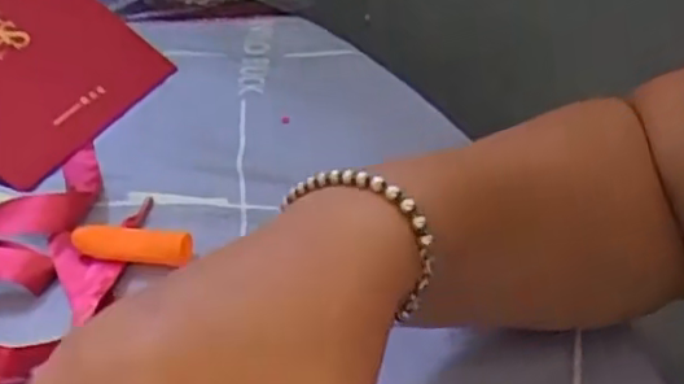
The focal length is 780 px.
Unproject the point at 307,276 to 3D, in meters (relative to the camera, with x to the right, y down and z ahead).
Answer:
(-0.009, 0.022, 0.206)

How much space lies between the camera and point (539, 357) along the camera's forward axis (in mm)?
327

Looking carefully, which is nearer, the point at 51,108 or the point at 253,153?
the point at 253,153

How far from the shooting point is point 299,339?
0.194 metres

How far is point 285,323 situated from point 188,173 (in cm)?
26.7

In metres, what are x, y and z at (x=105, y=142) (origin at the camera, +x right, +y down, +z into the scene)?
(-0.144, -0.030, 0.482)

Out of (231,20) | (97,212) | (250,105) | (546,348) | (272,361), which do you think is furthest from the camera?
(231,20)

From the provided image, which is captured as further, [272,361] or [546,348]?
[546,348]

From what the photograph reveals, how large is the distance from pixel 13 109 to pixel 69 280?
172 mm

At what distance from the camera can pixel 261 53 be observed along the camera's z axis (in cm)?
54.0

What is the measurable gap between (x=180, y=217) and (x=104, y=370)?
0.252 metres

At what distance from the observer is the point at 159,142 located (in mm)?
467

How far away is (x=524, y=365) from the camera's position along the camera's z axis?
0.326 meters

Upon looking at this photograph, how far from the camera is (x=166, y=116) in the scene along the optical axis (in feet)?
1.621

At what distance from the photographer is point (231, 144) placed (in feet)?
1.522

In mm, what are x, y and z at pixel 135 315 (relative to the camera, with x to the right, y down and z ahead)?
(-50, 30, 190)

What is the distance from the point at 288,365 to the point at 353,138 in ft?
1.040

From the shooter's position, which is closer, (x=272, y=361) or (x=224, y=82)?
(x=272, y=361)

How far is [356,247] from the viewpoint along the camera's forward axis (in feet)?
0.707

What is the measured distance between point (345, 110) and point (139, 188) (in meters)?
0.142

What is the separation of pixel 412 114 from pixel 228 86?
0.123 m

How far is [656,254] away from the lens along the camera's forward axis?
0.326m

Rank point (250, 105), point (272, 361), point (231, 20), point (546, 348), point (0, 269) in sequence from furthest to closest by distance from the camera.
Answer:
point (231, 20), point (250, 105), point (0, 269), point (546, 348), point (272, 361)
